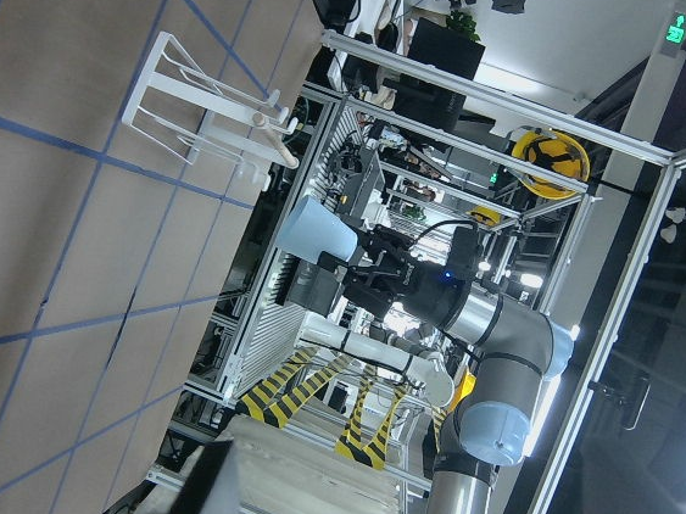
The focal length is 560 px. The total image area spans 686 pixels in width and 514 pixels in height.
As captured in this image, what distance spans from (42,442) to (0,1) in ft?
2.10

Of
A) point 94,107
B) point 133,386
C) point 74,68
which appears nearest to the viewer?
point 74,68

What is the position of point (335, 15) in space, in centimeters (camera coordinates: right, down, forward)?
(-1.9, -63.4, 147.0)

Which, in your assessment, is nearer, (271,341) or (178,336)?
(178,336)

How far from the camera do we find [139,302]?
1.00 meters

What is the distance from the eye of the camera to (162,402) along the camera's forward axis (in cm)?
133.3

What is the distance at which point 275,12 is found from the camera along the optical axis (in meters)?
1.08

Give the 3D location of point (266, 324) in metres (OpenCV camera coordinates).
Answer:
(-0.296, 0.261, 2.201)

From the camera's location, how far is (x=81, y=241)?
753 mm

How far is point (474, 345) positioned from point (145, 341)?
68.5cm

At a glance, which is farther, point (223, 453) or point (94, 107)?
point (94, 107)

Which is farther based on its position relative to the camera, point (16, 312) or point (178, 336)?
point (178, 336)

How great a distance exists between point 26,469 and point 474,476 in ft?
2.11

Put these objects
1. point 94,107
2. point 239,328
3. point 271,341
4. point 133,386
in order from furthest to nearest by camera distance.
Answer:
point 271,341
point 239,328
point 133,386
point 94,107

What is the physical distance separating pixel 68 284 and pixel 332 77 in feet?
4.72

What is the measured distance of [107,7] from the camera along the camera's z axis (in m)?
0.62

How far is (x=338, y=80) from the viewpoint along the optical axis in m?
2.05

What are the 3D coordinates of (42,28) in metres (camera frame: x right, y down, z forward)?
(-0.287, -0.218, 0.545)

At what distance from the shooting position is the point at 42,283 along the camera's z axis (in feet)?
2.32

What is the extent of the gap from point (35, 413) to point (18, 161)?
0.40 meters

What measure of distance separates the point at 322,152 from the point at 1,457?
147.3 cm

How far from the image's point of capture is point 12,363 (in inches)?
28.11

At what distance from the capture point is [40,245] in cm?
67.5
